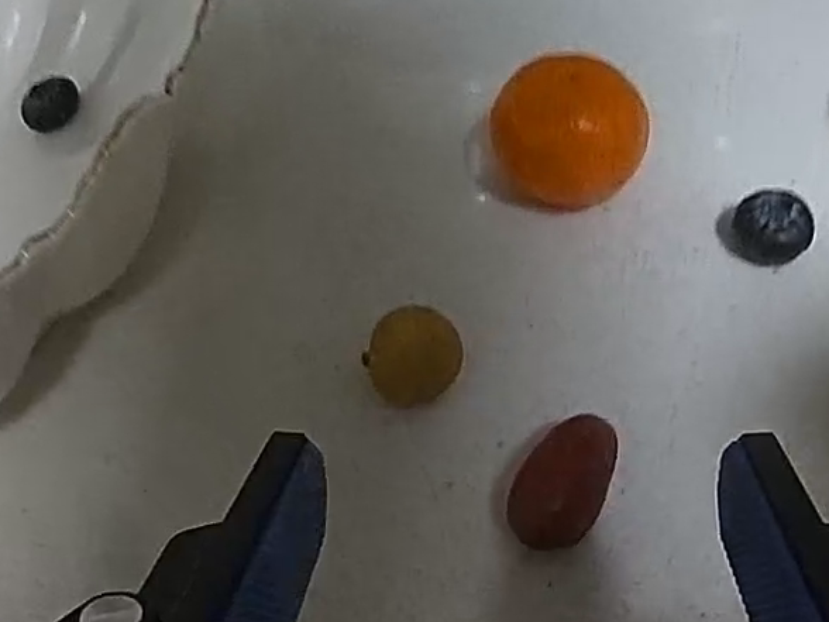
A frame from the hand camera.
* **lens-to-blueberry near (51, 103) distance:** 0.269 metres
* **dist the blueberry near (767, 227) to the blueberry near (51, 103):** 0.236 metres
